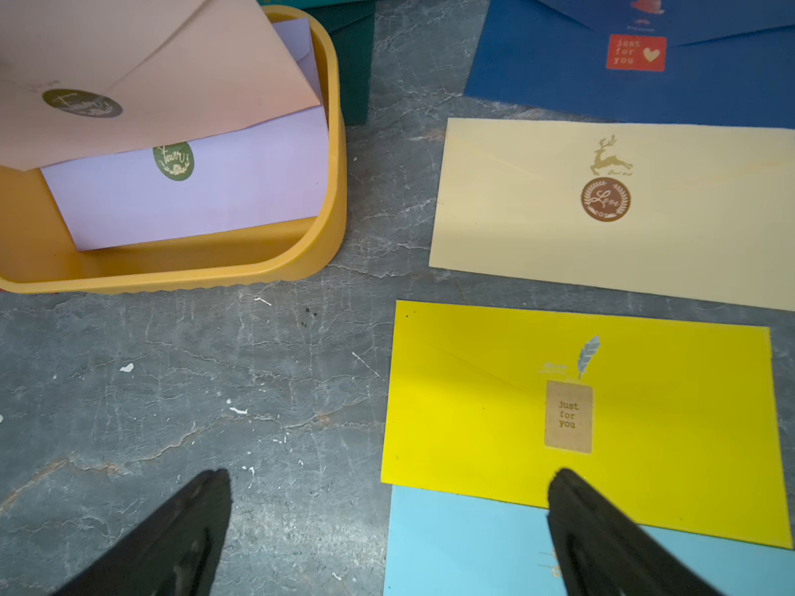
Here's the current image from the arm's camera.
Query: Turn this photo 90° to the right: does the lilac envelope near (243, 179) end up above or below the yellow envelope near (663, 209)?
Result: above
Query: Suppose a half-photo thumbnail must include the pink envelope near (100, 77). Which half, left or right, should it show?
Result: left
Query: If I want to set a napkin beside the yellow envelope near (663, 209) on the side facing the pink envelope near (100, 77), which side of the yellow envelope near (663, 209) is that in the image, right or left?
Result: left
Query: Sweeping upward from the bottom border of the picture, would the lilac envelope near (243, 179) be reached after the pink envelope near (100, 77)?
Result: no
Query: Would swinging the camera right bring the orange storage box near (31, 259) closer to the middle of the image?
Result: no
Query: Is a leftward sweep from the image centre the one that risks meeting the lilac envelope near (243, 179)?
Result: yes
